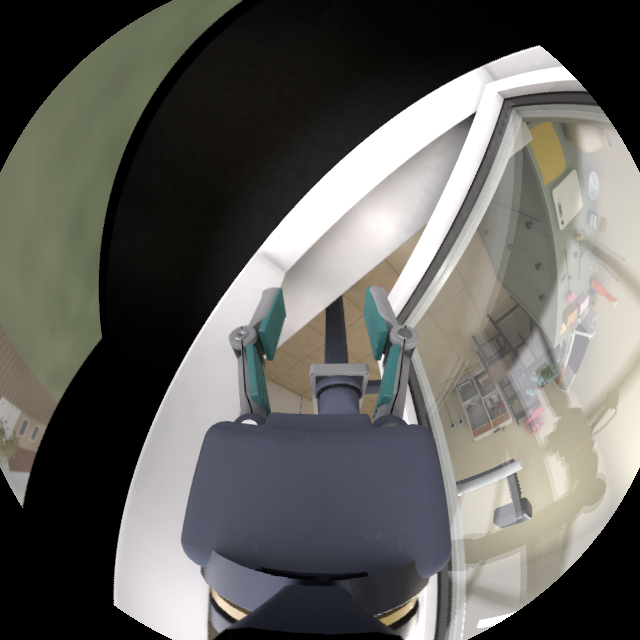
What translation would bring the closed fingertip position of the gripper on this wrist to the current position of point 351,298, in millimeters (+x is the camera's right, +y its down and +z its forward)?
(230, -154, 1416)

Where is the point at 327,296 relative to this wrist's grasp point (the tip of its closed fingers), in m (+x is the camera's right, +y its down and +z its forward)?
(0.016, -0.052, 0.378)

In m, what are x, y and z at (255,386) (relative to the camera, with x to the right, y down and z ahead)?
(-0.026, 0.027, 0.079)

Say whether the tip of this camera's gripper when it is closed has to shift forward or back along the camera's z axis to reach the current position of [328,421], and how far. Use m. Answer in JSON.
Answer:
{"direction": "back", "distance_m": 0.078}

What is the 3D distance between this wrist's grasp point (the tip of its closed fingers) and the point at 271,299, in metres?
0.034

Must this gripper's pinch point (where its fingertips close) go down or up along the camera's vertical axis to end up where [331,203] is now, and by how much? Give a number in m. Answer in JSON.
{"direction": "up", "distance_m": 0.199}

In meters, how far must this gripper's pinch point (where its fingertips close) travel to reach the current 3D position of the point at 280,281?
0.270

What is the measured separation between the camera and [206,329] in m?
0.213

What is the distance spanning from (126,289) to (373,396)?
305.6cm

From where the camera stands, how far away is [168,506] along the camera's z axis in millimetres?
84

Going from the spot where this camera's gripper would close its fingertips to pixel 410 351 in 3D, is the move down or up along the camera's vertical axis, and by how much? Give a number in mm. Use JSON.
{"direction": "down", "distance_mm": 21}

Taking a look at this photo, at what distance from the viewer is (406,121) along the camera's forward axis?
0.733ft

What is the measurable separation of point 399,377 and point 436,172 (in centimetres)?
44.6

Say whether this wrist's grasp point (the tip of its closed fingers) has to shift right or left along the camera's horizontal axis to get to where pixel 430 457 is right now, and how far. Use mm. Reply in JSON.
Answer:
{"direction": "right", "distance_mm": 27}

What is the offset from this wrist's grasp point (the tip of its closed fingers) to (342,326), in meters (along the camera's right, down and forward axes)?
(0.095, 0.033, 0.780)

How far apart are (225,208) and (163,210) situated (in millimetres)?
541

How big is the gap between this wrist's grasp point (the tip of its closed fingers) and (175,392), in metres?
0.148

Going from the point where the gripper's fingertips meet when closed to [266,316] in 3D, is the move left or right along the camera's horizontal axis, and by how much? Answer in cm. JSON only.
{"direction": "left", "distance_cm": 3.2}

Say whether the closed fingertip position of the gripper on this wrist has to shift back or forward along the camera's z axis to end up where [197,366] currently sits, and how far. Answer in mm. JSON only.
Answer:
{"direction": "forward", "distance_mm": 45}

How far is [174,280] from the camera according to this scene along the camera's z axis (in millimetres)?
1488
